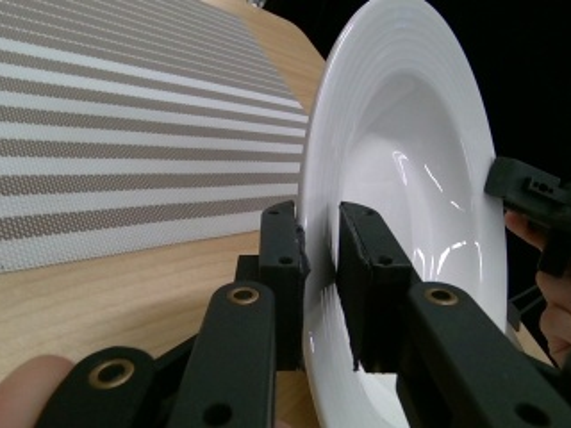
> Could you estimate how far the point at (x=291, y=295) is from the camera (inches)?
3.1 inches
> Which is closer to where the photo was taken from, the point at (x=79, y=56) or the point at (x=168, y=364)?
The point at (x=168, y=364)
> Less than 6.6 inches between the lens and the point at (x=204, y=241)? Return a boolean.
False
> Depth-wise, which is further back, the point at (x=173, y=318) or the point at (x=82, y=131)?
The point at (x=82, y=131)
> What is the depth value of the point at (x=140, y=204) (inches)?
8.4 inches
